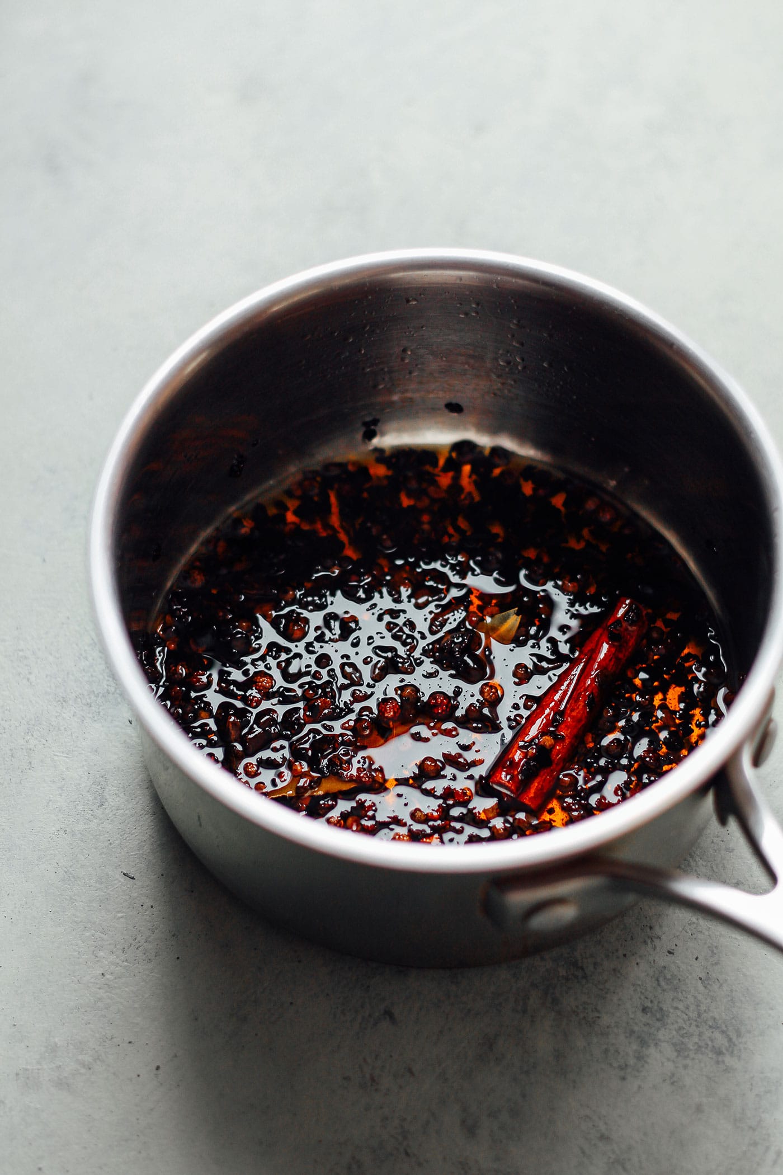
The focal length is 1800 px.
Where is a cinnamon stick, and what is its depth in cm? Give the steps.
Pixel: (567, 710)
Edges: (511, 797), (637, 604)
Size in the image = √((637 − 511)² + (797 − 604)²) = 230 px
Physical size ≈ 6.2 cm
Distance from the camera = focal length × physical size / size in the image = 1800 × 6.2 / 230 = 48.5 cm
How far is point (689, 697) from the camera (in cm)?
49.5
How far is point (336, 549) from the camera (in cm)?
53.1
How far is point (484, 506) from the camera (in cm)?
54.2
